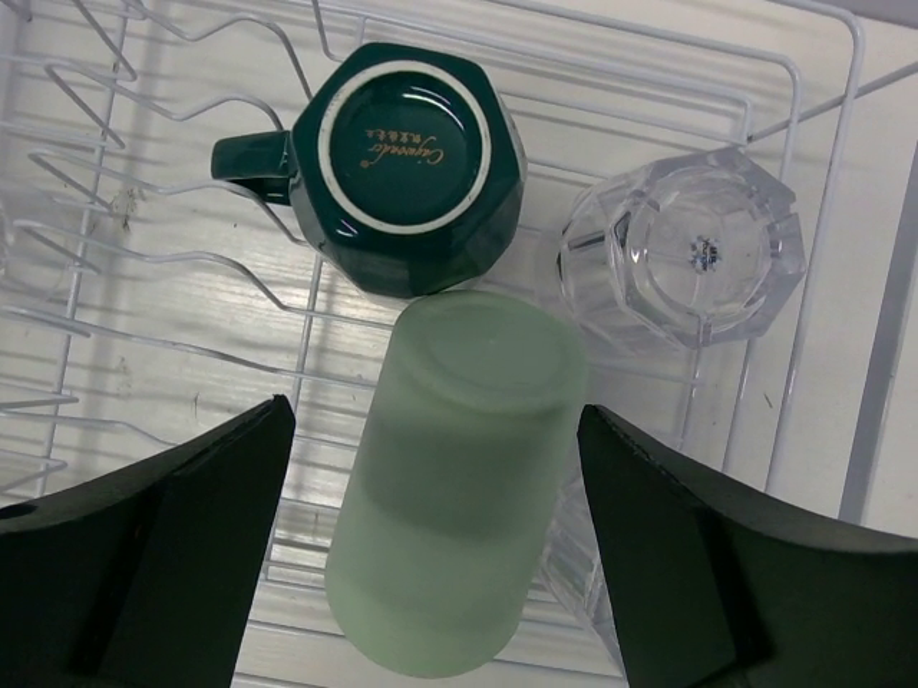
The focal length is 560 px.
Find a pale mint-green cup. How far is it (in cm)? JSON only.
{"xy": [476, 407], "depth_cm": 15.8}
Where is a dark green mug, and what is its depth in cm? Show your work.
Pixel: (399, 168)
Edge pixels: (322, 84), (454, 284)
Size in the image = sqrt((454 - 322)^2 + (284 - 84)^2) = 240 px
Real size: about 6.8 cm
Depth = focal length * real size / size in the image = 560 * 6.8 / 240 = 15.9 cm
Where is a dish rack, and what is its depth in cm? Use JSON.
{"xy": [174, 301], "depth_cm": 28.3}
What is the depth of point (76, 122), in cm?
27.8
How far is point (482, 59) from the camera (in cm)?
28.6
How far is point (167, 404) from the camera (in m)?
0.285
